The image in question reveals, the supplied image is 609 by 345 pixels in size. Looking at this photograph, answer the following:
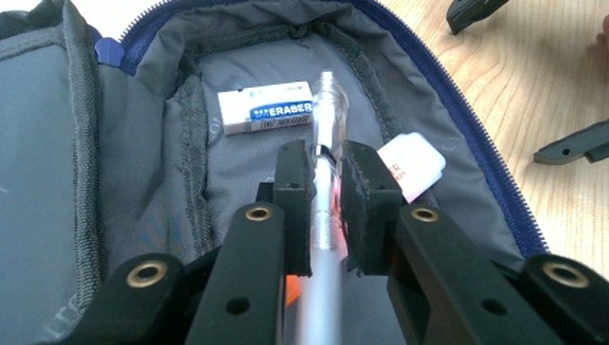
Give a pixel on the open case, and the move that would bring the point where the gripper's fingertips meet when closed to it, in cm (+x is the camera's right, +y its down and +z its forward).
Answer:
(151, 108), offset (-7.6, -3.4, 2.1)

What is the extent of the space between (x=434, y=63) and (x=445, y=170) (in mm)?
48

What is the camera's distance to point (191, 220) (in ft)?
0.417

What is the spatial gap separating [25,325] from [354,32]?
167 millimetres

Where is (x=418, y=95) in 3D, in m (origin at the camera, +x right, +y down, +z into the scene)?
(0.055, -0.036, 0.147)

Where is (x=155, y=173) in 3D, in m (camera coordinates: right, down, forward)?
(-0.060, 0.001, 0.125)

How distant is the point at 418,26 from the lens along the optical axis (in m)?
0.201

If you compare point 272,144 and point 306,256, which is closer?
point 306,256

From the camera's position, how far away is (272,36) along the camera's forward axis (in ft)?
0.538

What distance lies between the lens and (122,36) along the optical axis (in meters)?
0.128

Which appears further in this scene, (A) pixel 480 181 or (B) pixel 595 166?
(B) pixel 595 166

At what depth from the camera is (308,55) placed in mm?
165

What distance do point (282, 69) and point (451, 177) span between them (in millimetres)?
97

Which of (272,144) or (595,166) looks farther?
(595,166)

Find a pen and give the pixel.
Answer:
(325, 166)

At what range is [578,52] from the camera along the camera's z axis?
206 mm

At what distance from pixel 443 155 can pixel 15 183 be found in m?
0.160

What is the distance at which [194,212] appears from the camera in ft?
0.422

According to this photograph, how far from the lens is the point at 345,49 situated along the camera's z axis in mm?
165
